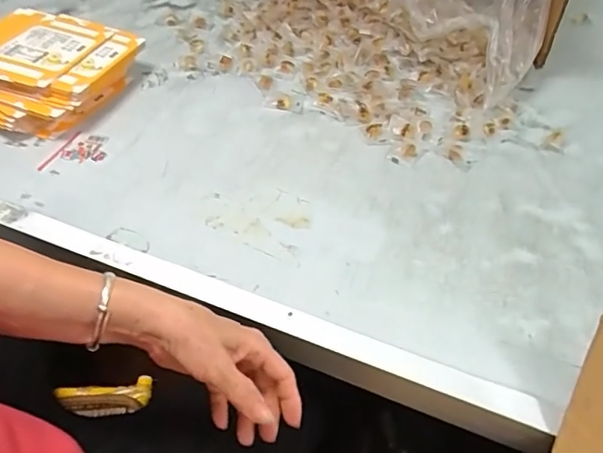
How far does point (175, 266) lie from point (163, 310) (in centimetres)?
11.6

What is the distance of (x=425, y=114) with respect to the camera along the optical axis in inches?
26.55

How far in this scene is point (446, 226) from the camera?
557 mm

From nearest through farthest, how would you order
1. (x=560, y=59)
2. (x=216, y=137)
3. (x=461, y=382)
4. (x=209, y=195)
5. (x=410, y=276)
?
1. (x=461, y=382)
2. (x=410, y=276)
3. (x=209, y=195)
4. (x=216, y=137)
5. (x=560, y=59)

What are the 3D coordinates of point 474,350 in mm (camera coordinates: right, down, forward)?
(157, 111, 458)

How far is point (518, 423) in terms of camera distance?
0.420m

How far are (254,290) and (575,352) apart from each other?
0.995 ft

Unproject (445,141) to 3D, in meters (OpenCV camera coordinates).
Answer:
(0.194, -0.115, 0.652)

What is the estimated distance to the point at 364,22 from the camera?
80.5cm

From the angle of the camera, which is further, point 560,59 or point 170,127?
point 560,59

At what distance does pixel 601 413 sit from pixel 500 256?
177 millimetres

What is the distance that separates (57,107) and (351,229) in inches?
15.07

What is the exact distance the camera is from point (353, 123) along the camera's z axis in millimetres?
670

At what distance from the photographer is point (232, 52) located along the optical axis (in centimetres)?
76.0

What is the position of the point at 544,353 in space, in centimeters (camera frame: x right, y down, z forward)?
(22.4, 11.6, 46.3)

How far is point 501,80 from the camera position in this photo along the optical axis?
67.1cm

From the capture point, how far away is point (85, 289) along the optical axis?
1.265 ft

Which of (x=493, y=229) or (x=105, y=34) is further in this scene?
(x=105, y=34)

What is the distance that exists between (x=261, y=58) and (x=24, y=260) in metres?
0.491

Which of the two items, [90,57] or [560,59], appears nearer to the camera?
[90,57]

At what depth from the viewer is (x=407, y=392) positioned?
1.488 ft

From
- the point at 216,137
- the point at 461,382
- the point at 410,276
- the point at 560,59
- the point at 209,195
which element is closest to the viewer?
the point at 461,382

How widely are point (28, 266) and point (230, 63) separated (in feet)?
1.520
